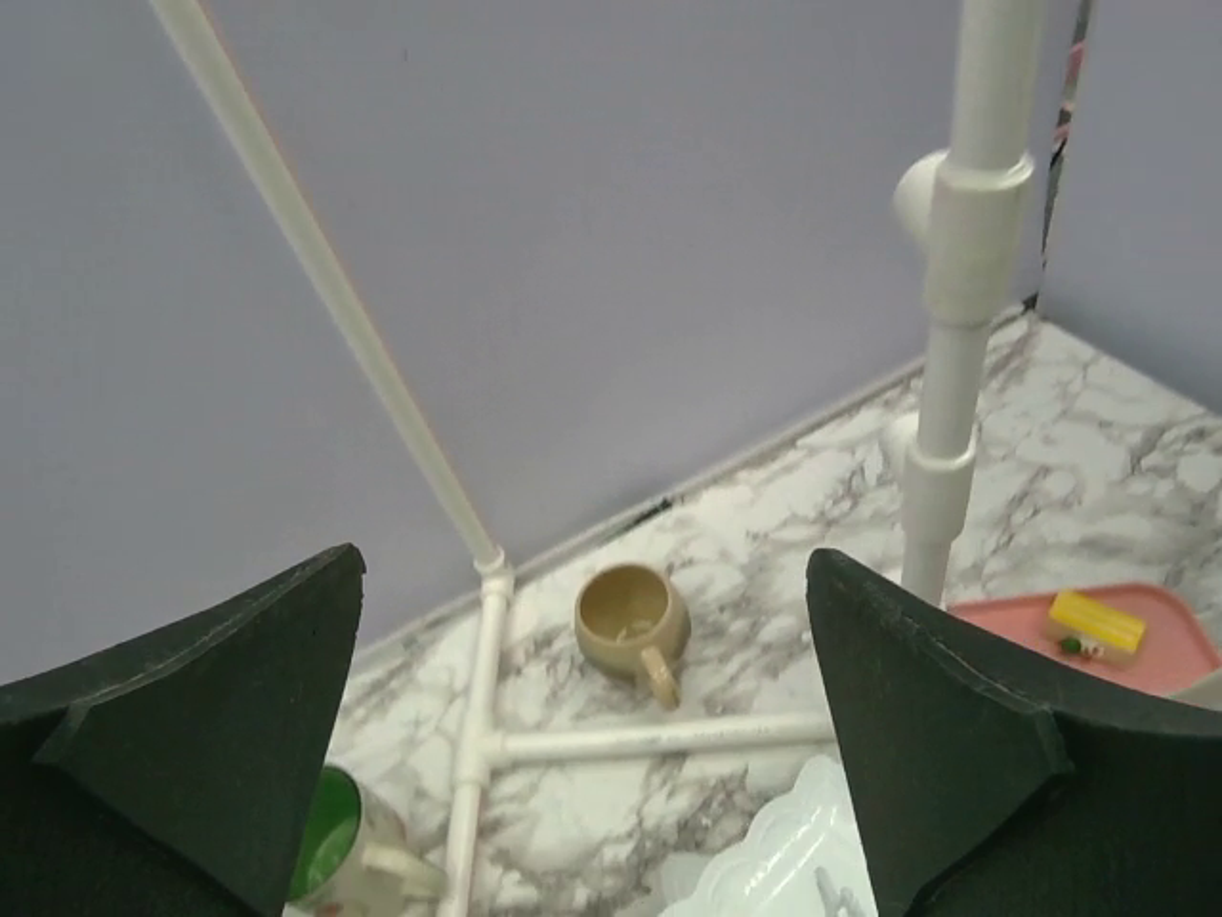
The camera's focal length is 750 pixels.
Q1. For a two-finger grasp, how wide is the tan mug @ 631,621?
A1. 10.2 cm.

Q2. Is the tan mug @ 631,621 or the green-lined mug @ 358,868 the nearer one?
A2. The green-lined mug.

